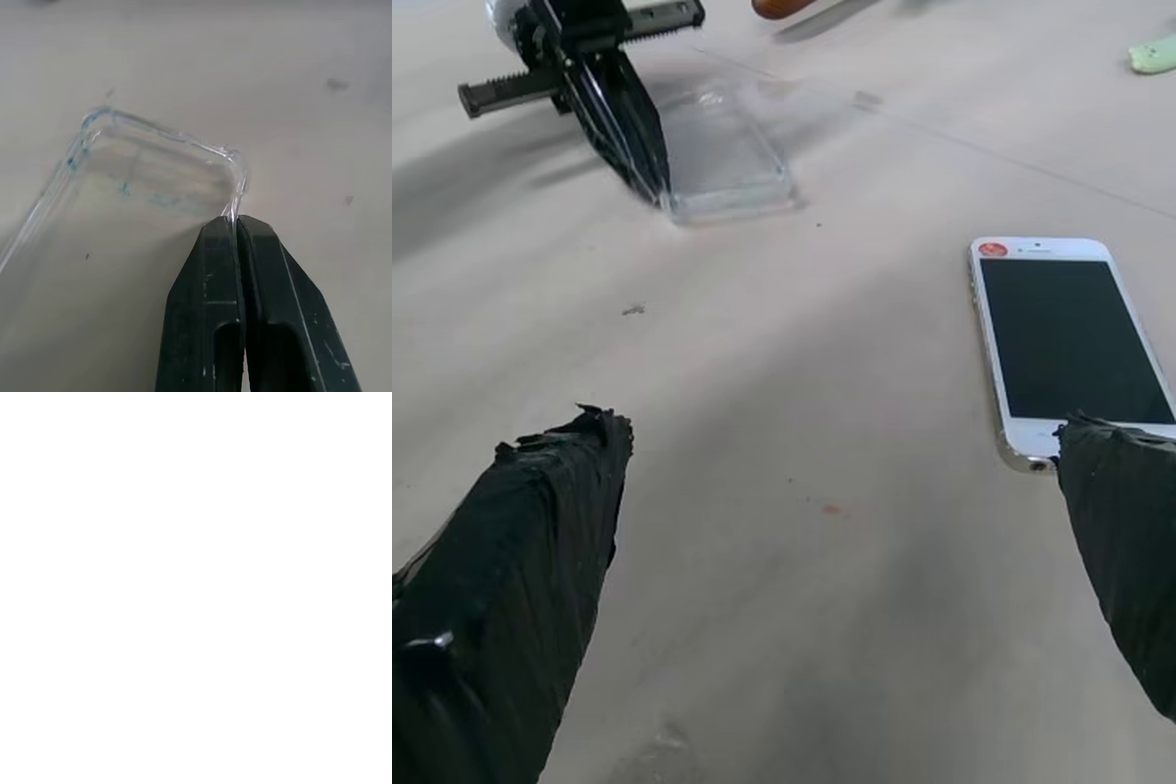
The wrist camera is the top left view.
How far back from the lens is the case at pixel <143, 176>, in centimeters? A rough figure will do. From where the picture was taken, the case at pixel <143, 176> is about 11 cm away.
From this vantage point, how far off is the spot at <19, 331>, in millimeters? The spot at <19, 331> appears at a camera distance of 83 mm.
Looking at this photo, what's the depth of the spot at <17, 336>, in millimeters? Along the camera's viewing axis, the spot at <17, 336> is 83 mm out.
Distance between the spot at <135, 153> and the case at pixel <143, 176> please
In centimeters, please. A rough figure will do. Straight-line distance, the spot at <135, 153> to the case at pixel <143, 176>: 1 cm.
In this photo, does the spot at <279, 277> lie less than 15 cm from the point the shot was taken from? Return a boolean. True
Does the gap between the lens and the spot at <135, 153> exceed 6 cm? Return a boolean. True
